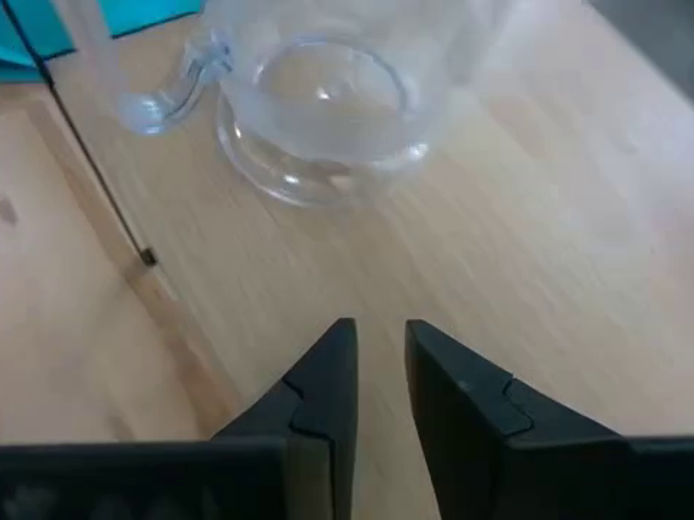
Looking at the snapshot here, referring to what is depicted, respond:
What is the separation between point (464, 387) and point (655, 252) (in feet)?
0.362

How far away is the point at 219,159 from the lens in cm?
13.7

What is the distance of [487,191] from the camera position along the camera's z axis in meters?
0.148

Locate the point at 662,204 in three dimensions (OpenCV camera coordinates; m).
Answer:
(0.106, -0.019, 0.157)

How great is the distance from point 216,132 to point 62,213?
0.611 ft

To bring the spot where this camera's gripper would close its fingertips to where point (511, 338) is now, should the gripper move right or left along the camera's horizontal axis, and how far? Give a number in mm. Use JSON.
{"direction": "right", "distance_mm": 34}

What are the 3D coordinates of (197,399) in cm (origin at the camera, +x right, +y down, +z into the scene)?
(-7.8, 7.3, 24.6)

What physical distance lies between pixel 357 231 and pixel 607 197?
8.6 centimetres

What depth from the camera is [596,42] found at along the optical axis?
18.6 cm

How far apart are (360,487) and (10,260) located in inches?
9.74

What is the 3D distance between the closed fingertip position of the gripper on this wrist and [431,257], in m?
0.035

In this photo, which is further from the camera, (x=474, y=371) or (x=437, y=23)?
(x=437, y=23)

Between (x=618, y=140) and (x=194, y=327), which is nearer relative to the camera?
(x=194, y=327)

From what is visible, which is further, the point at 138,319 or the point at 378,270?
the point at 138,319

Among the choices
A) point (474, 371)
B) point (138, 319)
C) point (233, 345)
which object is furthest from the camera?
point (138, 319)

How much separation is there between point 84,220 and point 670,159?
0.955 ft

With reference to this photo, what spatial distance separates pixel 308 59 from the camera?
153mm

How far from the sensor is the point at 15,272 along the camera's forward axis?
257 millimetres

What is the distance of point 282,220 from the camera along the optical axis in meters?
0.133

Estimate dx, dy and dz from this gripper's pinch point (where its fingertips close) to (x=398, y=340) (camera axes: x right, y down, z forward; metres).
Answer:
(0.003, 0.002, 0.015)

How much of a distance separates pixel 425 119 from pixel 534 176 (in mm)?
40

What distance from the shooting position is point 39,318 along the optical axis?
25.0 centimetres

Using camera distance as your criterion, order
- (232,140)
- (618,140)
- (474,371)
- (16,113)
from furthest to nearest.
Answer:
(16,113) > (618,140) > (232,140) > (474,371)

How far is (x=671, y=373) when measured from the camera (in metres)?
0.131

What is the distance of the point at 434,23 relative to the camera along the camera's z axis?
0.170m

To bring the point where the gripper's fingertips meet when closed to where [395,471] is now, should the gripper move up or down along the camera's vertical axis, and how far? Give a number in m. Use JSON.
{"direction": "down", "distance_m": 0.031}

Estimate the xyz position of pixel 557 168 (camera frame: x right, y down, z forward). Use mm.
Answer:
(70, -30, 156)
